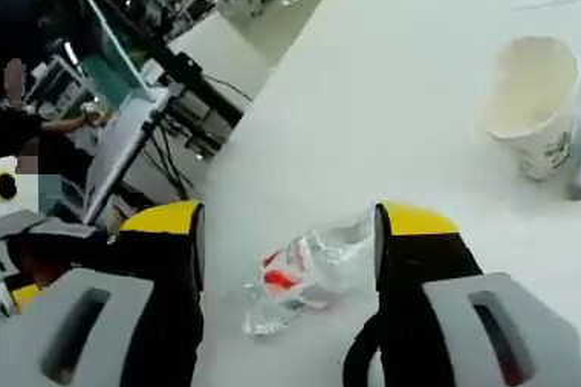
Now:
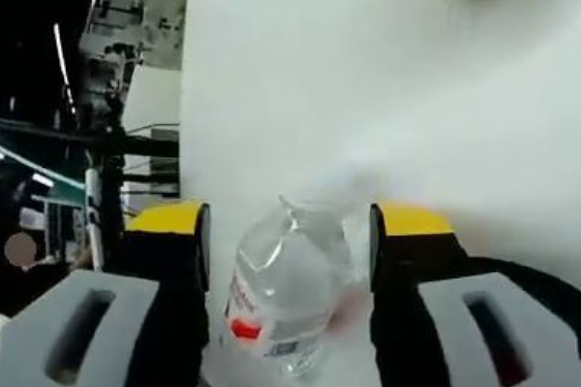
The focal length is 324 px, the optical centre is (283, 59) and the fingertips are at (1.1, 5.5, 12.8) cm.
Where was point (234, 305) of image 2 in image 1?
[283, 260]
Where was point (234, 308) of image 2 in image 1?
[281, 262]
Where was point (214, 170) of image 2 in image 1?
[260, 160]
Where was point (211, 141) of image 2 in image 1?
[271, 134]
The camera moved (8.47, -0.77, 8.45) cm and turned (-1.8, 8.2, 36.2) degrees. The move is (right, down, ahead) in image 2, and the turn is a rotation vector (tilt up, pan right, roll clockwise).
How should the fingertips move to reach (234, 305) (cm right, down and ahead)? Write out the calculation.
Match in image 1: (283, 260)
Lens distortion: too large to triangulate
Estimated depth ≈ 13.6 cm
Right of the camera ≈ -2.6 cm
Down from the camera ≈ 13.3 cm
Offset = (right, down, depth) − fingertips = (-2.6, 13.3, 13.6) − (1.1, 5.5, 12.8) = (-3.7, 7.8, 0.8) cm
Is that point where the fingertips would close? no
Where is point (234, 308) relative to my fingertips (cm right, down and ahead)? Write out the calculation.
Match in image 1: (281, 262)
Lens distortion: too large to triangulate
Estimated depth ≈ 13.5 cm
Right of the camera ≈ -2.6 cm
Down from the camera ≈ 13.4 cm
Offset = (right, down, depth) − fingertips = (-2.6, 13.4, 13.5) − (1.1, 5.5, 12.8) = (-3.7, 7.9, 0.7) cm
Is that point where the fingertips would close? no
